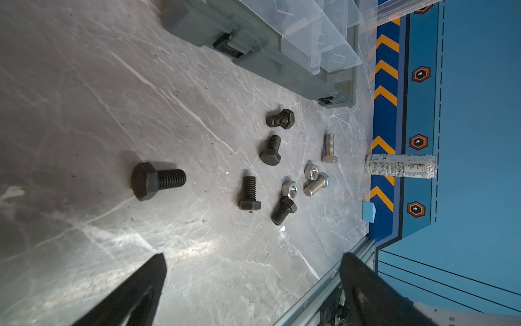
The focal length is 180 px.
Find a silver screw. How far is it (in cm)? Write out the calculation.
Location: (321, 184)
Edges: (307, 196), (328, 175)
Size in the image = √((328 - 307)² + (196 - 175)²) = 30 px
Real size ≈ 5.1 cm
Depth = focal length × real size / size in the image = 180 × 5.1 / 30 = 30.6 cm
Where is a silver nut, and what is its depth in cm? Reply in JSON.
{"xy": [290, 189], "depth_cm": 25.0}
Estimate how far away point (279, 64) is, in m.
0.175
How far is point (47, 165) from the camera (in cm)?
10.3
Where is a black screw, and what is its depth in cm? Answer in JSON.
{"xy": [149, 180], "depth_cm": 11.9}
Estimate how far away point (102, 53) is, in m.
0.117
